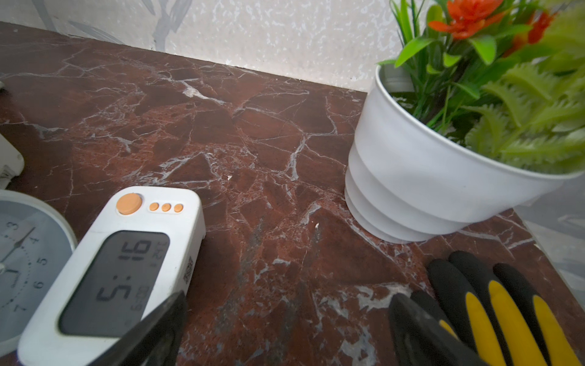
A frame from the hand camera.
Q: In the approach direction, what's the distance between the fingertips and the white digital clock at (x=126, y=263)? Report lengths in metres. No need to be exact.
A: 0.03
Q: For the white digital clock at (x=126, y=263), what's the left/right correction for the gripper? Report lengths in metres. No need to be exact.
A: 0.10 to the left
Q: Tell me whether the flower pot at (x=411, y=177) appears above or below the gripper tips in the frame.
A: Above
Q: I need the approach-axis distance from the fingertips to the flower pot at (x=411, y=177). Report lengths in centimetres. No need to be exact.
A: 5
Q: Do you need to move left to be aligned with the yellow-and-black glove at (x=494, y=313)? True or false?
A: False
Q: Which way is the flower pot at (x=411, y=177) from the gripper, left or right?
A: right
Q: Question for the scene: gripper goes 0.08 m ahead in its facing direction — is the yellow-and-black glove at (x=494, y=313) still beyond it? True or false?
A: False
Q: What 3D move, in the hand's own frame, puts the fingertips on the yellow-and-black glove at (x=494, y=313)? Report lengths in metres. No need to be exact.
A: 0.15 to the right; 0.06 down; 0.03 forward
